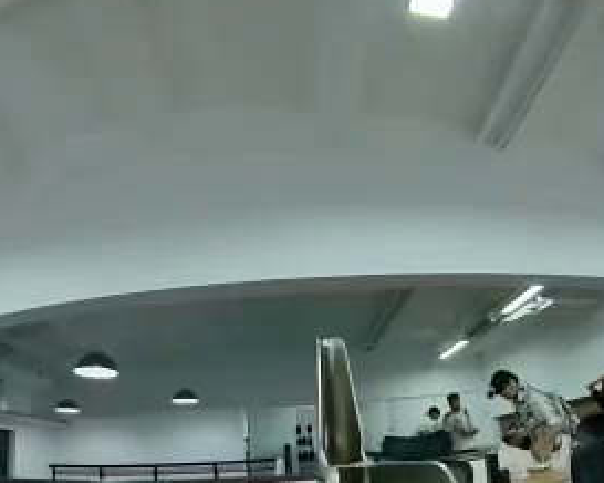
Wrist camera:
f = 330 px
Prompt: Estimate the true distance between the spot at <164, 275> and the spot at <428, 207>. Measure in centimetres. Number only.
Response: 184

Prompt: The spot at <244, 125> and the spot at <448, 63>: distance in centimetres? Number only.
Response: 164

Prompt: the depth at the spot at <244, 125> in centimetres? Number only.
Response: 285

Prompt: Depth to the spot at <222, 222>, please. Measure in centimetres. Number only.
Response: 230

